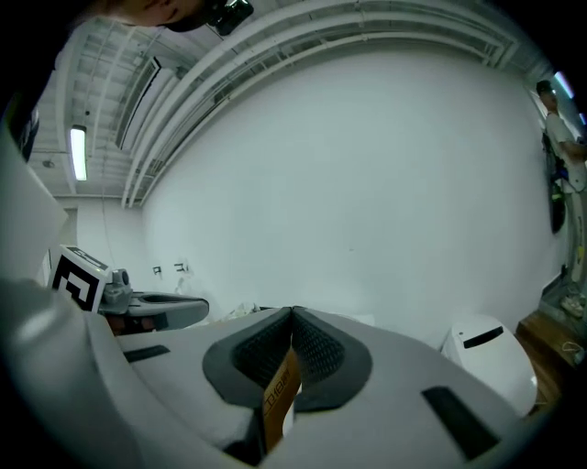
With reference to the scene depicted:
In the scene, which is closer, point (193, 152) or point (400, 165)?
point (400, 165)

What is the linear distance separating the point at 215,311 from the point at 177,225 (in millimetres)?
1100

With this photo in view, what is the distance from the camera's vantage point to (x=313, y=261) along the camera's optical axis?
77.7 cm

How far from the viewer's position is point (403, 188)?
0.581 m

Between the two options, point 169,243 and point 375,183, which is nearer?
point 375,183

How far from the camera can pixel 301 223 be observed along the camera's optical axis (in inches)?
31.40

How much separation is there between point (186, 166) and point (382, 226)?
6.561ft

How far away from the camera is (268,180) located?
871mm

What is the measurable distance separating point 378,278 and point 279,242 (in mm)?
602

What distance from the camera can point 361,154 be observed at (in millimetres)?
649

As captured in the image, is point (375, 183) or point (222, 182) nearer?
point (375, 183)

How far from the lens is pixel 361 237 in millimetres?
675

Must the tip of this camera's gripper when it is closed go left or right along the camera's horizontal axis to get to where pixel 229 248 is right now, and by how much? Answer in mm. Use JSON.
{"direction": "left", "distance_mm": 499}

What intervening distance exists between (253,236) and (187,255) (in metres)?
0.979

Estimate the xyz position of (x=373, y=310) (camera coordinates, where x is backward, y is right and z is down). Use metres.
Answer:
(-0.649, 0.440, 0.424)

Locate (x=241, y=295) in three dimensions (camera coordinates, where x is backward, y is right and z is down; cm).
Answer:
(-99.2, -41.2, 47.4)

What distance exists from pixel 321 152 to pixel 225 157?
0.832m

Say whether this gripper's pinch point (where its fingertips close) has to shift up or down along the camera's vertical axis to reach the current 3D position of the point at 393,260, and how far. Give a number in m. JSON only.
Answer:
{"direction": "down", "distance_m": 0.079}

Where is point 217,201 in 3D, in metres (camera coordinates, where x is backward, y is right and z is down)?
(-1.060, -0.645, -0.285)

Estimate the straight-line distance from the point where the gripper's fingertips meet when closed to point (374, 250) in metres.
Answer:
0.688

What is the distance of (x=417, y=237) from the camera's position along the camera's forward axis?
562 millimetres

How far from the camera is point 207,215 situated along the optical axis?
1.117 m

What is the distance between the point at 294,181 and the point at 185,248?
4.557ft

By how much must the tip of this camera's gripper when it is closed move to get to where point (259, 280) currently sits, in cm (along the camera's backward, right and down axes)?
(-81.6, -24.0, 26.8)

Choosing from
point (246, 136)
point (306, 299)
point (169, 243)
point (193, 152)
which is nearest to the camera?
point (306, 299)

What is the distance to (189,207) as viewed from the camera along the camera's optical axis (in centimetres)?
124.5

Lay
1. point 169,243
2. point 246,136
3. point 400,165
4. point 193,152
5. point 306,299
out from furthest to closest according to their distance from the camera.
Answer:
1. point 169,243
2. point 193,152
3. point 246,136
4. point 306,299
5. point 400,165
